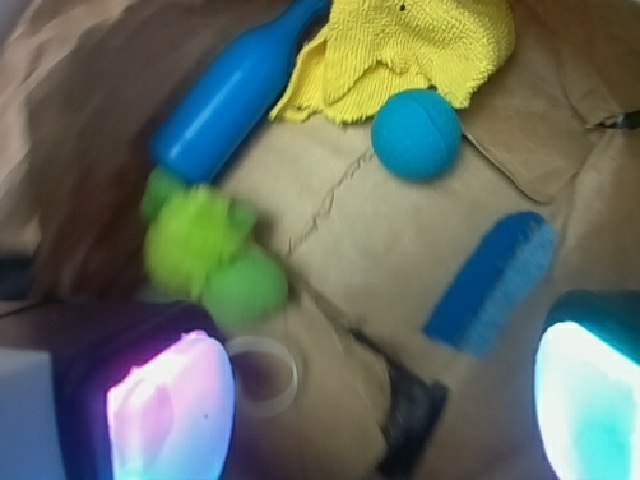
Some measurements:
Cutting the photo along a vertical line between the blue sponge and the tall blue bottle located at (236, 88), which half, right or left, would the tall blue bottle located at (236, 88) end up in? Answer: Left.
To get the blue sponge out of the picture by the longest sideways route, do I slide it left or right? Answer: Left.
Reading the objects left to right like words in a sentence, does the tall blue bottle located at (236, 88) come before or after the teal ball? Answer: Before.
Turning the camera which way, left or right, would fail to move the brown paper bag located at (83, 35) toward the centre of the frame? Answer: Right.
